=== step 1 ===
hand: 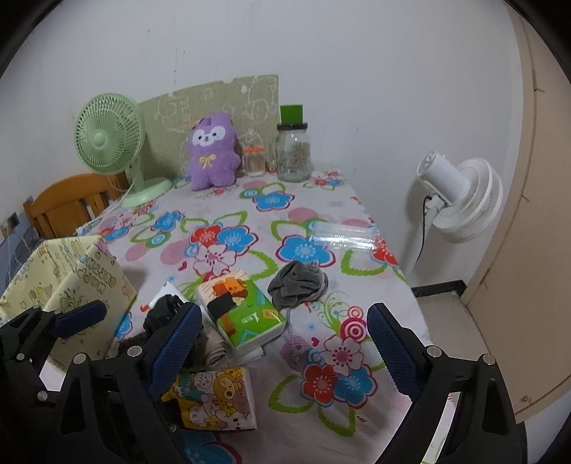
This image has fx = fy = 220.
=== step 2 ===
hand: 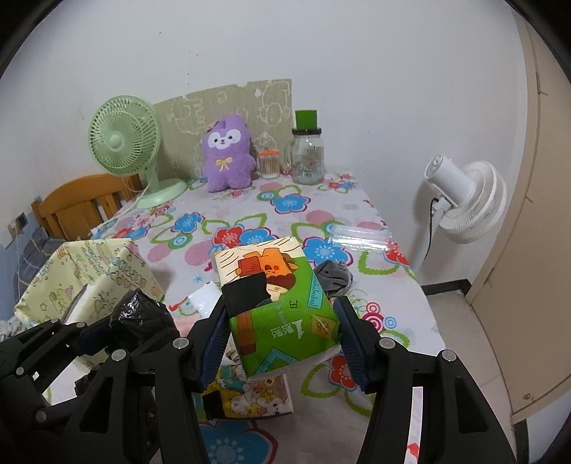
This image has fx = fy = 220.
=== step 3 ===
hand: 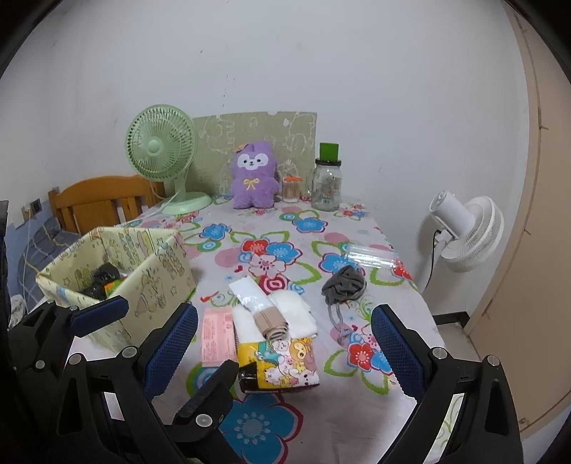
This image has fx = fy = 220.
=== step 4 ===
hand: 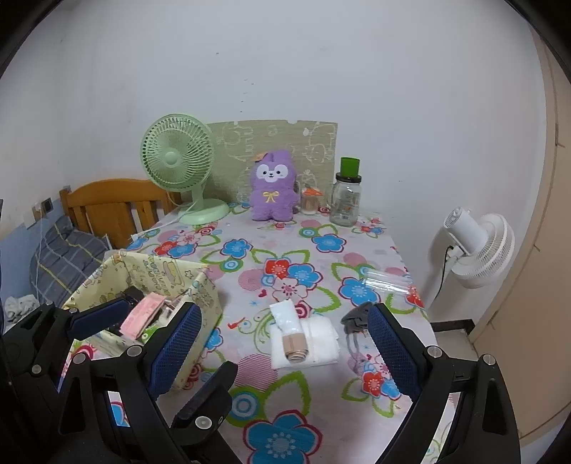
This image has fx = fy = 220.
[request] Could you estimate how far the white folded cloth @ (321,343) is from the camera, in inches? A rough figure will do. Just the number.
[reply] 10
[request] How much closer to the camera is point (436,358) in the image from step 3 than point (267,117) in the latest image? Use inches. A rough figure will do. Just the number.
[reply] 21
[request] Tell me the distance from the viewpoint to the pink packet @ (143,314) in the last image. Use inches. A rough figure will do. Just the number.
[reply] 10
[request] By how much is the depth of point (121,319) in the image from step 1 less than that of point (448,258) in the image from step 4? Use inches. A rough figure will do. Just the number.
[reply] 15
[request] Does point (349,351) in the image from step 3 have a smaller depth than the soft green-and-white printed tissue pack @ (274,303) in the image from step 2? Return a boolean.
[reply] False
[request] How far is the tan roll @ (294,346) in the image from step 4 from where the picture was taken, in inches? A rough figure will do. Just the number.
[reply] 9
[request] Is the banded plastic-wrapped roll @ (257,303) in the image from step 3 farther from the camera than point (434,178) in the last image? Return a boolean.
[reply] False
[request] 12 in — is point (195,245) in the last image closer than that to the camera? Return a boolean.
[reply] False
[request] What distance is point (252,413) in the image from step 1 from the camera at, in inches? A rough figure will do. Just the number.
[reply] 5
